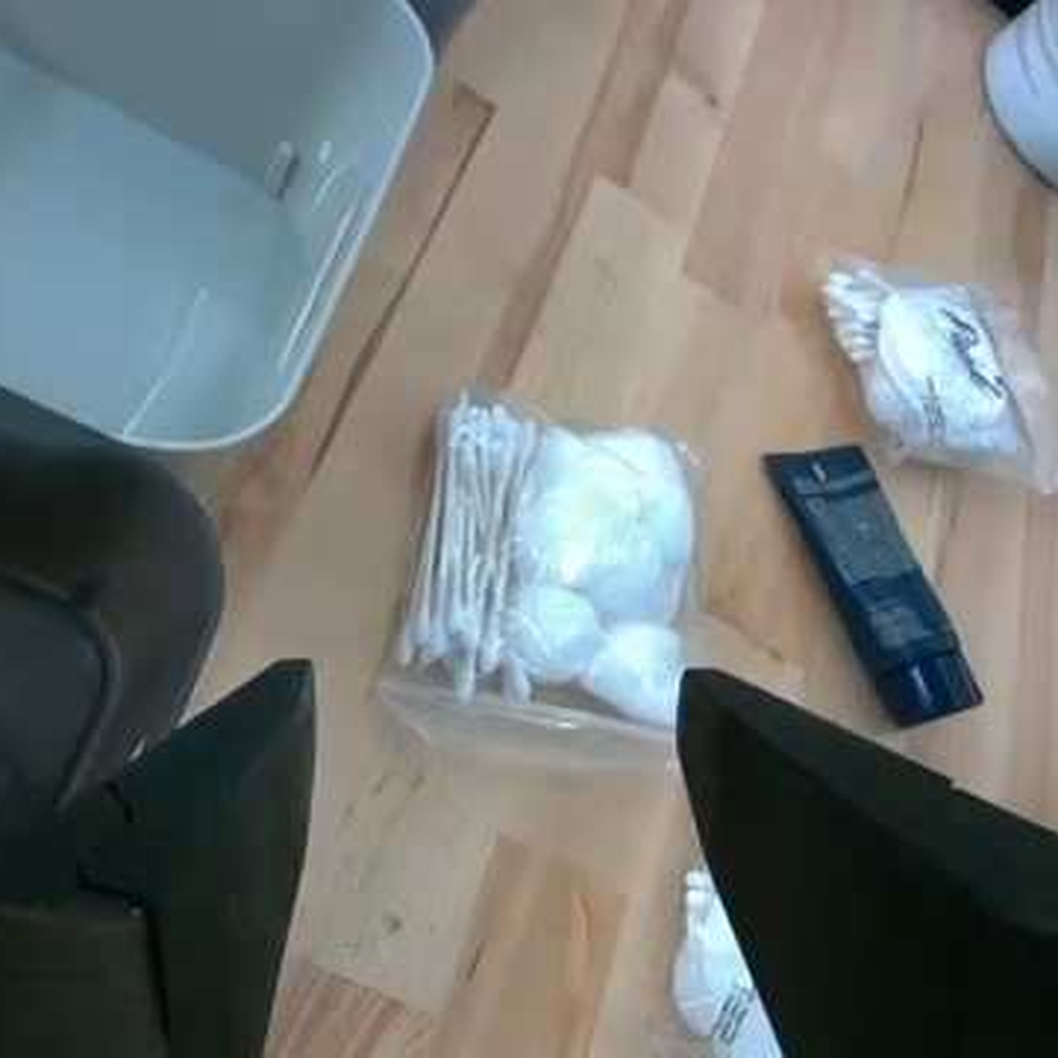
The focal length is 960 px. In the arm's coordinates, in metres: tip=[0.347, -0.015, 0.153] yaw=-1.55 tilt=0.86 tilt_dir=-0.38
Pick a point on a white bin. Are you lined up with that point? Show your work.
White bin: at (63, 180)
Spot straight below the gripper: (217, 840)
Error right in the picture ≈ -0.062 m
Error up in the picture ≈ 0.172 m
Picture right, in the arm's axes = (cos(yaw), sin(yaw)) = (cos(-1.55), sin(-1.55)) = (0.021, -1.000)
Picture up, in the arm's axes = (-sin(yaw), cos(yaw)) = (1.000, 0.021)
Move = error right · picture right + error up · picture up = -0.062 · (0.021, -1.000) + 0.172 · (1.000, 0.021) = (0.171, 0.066) m
Target = tip + move = (0.347, -0.015) + (0.171, 0.066) = (0.518, 0.051) m
Length of the move = √(0.171² + 0.066²) = 0.183 m
Lined up (within 0.02 m)? 0.183 ≥ 0.02, so no
